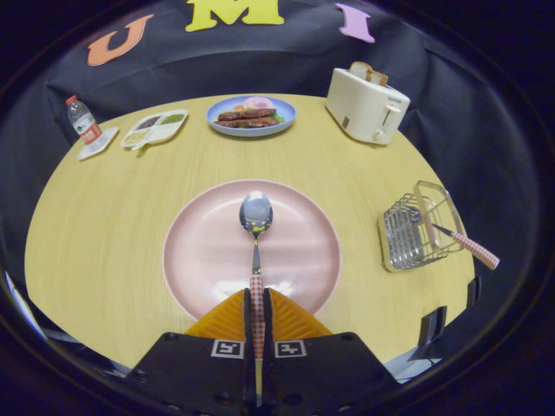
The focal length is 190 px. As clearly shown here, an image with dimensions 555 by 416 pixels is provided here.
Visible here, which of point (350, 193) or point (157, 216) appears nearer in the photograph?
point (157, 216)

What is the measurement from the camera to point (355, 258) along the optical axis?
22.4 centimetres

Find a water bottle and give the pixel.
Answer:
(84,124)

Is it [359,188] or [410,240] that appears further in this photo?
[359,188]

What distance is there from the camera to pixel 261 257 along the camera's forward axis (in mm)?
208

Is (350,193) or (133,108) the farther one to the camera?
(133,108)

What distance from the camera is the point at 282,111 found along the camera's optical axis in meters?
0.41

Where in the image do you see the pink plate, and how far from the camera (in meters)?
(200, 253), 0.200 meters

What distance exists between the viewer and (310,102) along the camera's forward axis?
0.51m

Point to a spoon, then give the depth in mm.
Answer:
(256,216), 194 mm

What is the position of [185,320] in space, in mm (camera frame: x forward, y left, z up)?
(153, 102, -147)

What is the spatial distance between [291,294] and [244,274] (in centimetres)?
5.9

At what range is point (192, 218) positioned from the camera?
8.52 inches

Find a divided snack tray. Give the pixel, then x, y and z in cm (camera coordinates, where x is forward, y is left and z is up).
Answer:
[154, 128], at (33.6, 29.0, 22.5)

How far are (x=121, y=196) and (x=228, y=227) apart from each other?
0.22m

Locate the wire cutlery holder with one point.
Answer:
(409, 237)

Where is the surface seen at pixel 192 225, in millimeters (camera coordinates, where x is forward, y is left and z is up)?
(215, 106, -24)

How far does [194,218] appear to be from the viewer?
0.714 feet

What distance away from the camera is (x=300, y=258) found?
21.2cm

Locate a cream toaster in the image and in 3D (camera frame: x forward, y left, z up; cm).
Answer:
[365, 107], at (29.3, -18.4, 23.6)

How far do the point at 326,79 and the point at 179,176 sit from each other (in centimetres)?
68.1

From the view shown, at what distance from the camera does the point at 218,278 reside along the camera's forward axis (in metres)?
0.19

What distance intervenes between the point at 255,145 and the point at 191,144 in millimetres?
130
